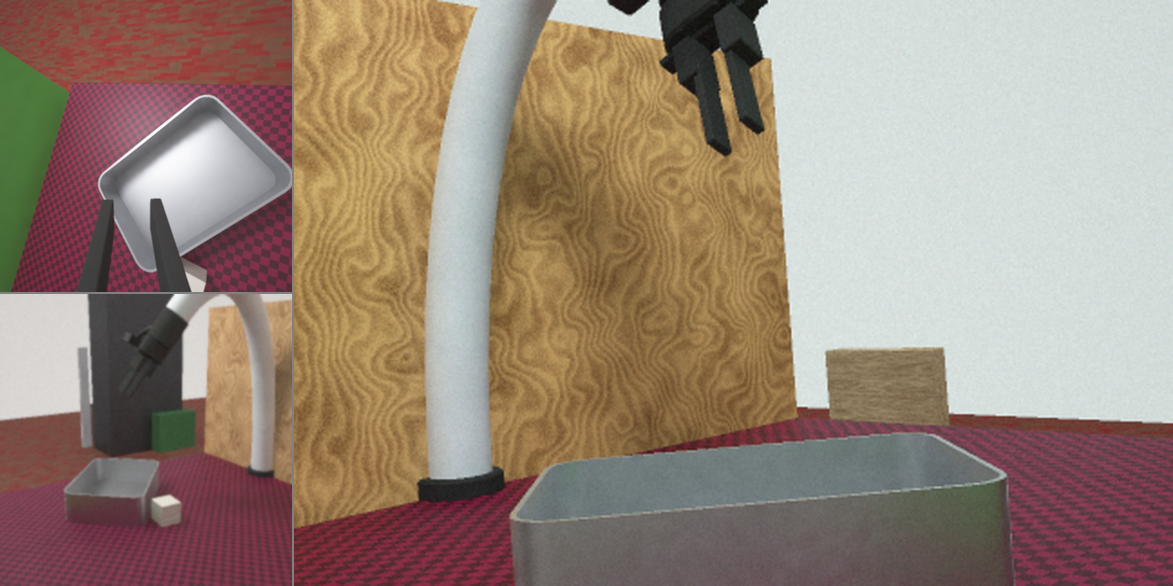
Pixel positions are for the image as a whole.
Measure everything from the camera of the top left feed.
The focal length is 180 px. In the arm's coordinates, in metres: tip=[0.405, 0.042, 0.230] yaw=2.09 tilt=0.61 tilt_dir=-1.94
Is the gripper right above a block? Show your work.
Block: at (194, 275)
Spot straight below the gripper: (189, 196)
Offset right in the picture ≈ 0.003 m
Offset up in the picture ≈ -0.126 m
Picture right, in the arm's axes = (cos(yaw), sin(yaw)) = (cos(2.09), sin(2.09)) = (-0.496, 0.868)
Picture up, in the arm's axes = (-sin(yaw), cos(yaw)) = (-0.868, -0.496)
Move = offset right × picture right + offset up × picture up = 0.003 × (-0.496, 0.868) + (-0.126) × (-0.868, -0.496) = (0.108, 0.065) m
Goal = tip + move = (0.405, 0.042) + (0.108, 0.065) = (0.513, 0.107) m
Length of the move = √(0.108² + 0.065²) = 0.126 m
Lined up (within 0.02 m)? 0.126 ≥ 0.02, so no
